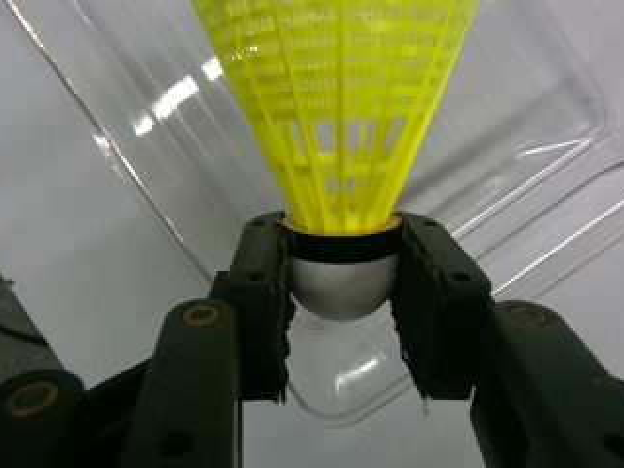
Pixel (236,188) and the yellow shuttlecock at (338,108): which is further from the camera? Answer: Pixel (236,188).
